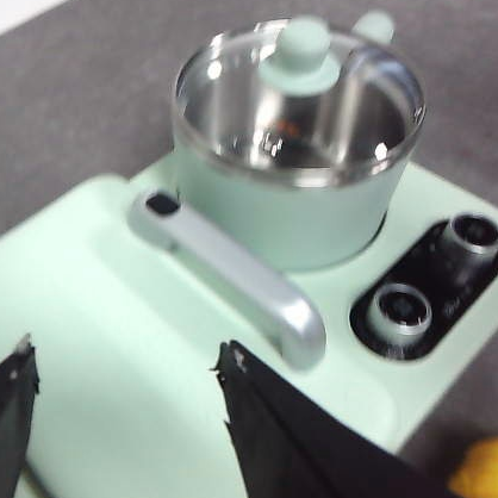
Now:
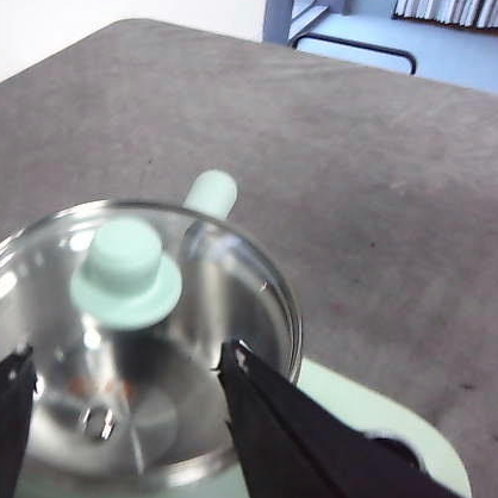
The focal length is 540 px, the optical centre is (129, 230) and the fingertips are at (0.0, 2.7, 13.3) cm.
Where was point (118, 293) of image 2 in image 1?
[294, 71]
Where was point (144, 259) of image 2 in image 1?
[317, 45]
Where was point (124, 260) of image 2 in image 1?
[303, 45]
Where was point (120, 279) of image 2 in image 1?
[298, 59]
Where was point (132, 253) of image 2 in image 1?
[310, 40]
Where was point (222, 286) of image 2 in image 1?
[358, 101]
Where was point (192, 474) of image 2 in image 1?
[320, 181]
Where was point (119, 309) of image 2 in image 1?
[293, 82]
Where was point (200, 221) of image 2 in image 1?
[360, 42]
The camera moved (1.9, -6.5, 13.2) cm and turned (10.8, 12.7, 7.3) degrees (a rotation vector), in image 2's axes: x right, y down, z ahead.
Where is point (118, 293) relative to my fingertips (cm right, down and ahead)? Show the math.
Match in image 1: (294, 71)
Lens distortion: small
Without the rotation = (294, 71) rotated by (-10.8, -12.7, -7.3) degrees = (152, 170)
Shift in y = 170 - 293 = -123 px
Pixels from centre = 170 - 230 = -60 px
Depth = (focal length * move down - pixels from centre * move ahead) / shift = (540 * (-6.5) - (-60) * 13.2) / (-123) = (-3510 - (-792)) / (-123) = -2718 / (-123) = 22.1 cm
Right of the camera = (x - centre x) * depth / focal length = (118 - 129) * 22.1 / 540 = -0.5 cm
Down from the camera = (y - centre y) * depth / focal length = (293 - 230) * 22.1 / 540 = 2.6 cm
From the fingertips = (right, down, depth) - fingertips = (-0.5, 2.6, 22.1) - (0.0, 2.7, 13.3) = (-0.5, -0.1, 8.8) cm
Is that point where the fingertips would close? no
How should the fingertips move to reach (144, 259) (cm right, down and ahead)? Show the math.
Match in image 1: (317, 45)
Lens distortion: small
Without the rotation = (317, 45) rotated by (-10.8, -12.7, -7.3) degrees = (169, 146)
Shift in y = 146 - 259 = -113 px
Pixels from centre = 146 - 230 = -84 px
Depth = (focal length * move down - pixels from centre * move ahead) / shift = (540 * (-6.5) - (-84) * 13.2) / (-113) = (-3510 - (-1108.8)) / (-113) = -2401.2 / (-113) = 21.2 cm
Right of the camera = (x - centre x) * depth / focal length = (144 - 129) * 21.2 / 540 = 0.6 cm
Down from the camera = (y - centre y) * depth / focal length = (259 - 230) * 21.2 / 540 = 1.1 cm
From the fingertips = (right, down, depth) - fingertips = (0.6, 1.1, 21.2) - (0.0, 2.7, 13.3) = (0.6, -1.6, 7.9) cm
Is that point where the fingertips would close? no
